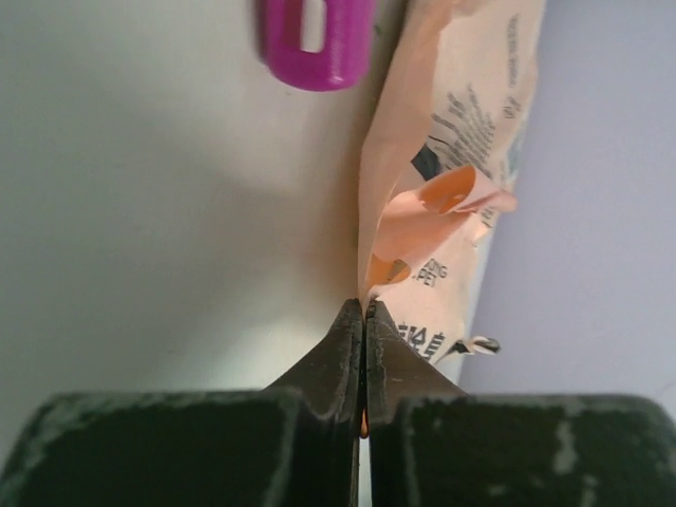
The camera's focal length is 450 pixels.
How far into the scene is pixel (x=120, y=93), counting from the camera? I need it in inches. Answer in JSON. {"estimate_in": 3.3}
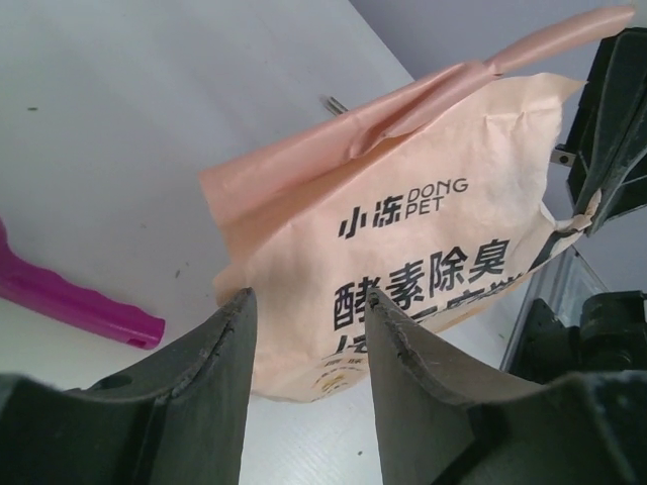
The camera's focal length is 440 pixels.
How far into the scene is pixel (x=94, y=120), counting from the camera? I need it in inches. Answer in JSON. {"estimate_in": 14.7}
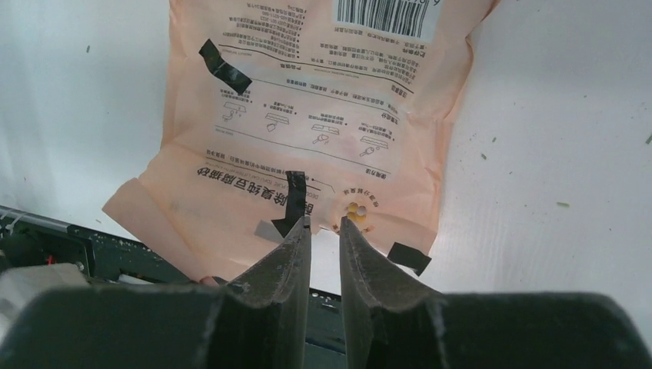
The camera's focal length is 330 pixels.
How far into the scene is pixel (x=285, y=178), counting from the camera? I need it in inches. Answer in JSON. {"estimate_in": 12.5}
